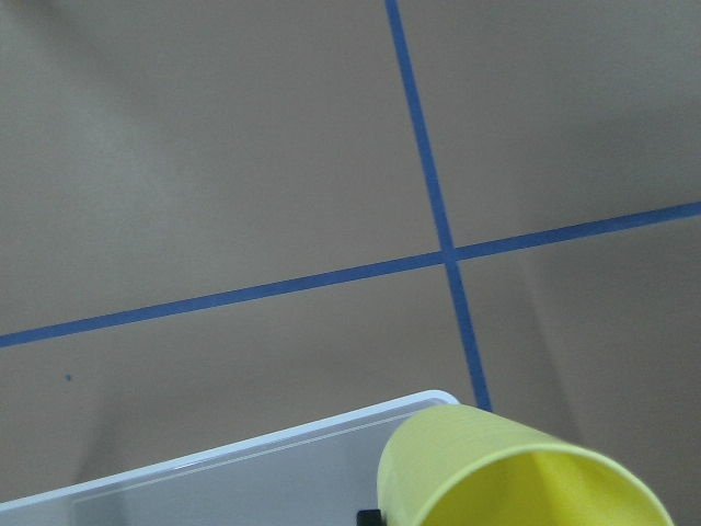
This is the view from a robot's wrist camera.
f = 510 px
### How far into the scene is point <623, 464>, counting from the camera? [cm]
32.8 centimetres.

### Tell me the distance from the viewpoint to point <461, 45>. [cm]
40.1 centimetres.

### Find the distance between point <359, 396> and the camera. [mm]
369 millimetres.

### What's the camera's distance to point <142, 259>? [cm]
42.4 centimetres.

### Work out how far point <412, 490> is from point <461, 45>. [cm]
34.9 centimetres.

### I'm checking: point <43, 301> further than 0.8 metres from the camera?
No.

